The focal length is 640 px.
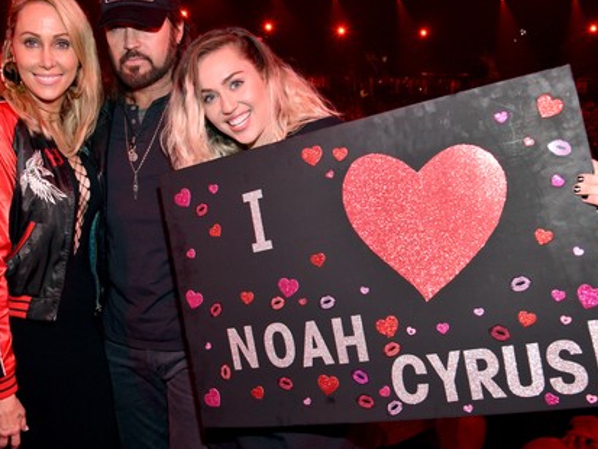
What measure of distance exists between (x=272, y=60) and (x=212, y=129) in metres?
0.31

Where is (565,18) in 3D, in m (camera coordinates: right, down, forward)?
(8.38, -6.51, 20.67)

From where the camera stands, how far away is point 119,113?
7.32 ft

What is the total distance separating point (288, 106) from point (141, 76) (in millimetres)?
608

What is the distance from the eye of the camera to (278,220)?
1.53m

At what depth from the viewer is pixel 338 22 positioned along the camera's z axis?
2008 cm

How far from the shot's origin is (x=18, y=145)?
183cm

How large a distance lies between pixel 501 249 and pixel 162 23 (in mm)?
1494

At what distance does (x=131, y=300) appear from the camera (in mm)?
2068

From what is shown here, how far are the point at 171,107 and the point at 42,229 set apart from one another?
563mm

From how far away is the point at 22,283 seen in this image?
1810 mm

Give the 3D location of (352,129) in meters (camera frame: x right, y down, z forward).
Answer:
(0.12, -0.21, 1.45)

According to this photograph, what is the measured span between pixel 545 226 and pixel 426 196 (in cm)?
25

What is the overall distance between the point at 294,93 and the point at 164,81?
1.87 ft

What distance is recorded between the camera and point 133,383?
6.98 ft

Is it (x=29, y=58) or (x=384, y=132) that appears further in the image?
(x=29, y=58)

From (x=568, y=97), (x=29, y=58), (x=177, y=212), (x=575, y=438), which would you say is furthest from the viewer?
(x=575, y=438)

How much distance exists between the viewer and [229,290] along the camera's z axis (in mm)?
1581

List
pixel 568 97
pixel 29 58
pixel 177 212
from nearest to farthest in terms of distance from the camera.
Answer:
pixel 568 97 < pixel 177 212 < pixel 29 58

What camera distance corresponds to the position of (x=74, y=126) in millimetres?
2068

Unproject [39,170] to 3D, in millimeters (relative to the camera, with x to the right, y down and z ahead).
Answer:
(-762, -159, 1830)

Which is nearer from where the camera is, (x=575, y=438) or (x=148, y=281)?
(x=148, y=281)

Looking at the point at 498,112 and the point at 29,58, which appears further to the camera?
the point at 29,58
